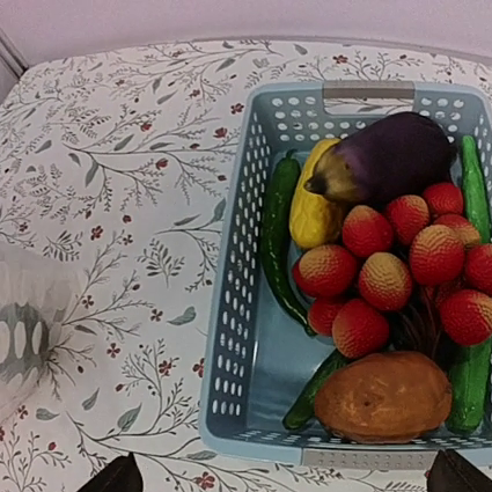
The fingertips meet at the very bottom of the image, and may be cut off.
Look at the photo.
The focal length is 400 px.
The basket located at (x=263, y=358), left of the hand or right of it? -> For the basket located at (x=263, y=358), it's left.
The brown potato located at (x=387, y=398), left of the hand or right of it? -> For the brown potato located at (x=387, y=398), it's right.
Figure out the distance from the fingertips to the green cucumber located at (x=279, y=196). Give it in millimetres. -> That's about 271 mm.
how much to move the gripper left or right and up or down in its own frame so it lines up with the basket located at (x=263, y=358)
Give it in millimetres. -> Move the gripper 14 mm left and 109 mm down.
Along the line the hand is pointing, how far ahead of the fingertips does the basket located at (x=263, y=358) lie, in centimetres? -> Looks like 19.6 cm.
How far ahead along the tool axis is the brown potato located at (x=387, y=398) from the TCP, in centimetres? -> Still 10.3 cm.
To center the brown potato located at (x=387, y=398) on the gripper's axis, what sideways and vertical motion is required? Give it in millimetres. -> Shift 62 mm right and 70 mm down.
